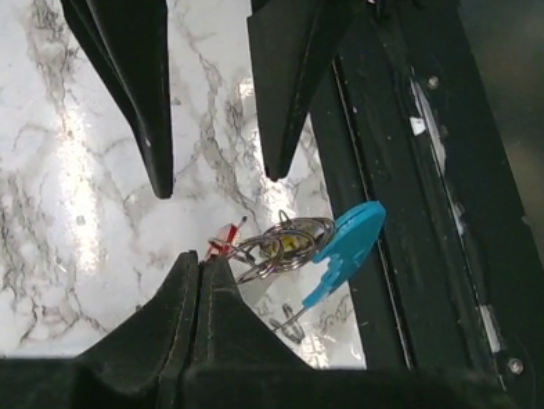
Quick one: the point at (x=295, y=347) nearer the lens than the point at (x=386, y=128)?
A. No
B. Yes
B
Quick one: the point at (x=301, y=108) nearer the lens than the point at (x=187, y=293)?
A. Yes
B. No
B
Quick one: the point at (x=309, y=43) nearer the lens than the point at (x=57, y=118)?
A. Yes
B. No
A
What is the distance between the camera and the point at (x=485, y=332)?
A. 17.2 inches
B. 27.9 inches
A
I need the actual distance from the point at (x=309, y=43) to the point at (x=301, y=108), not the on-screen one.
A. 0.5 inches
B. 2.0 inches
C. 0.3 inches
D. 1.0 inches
D
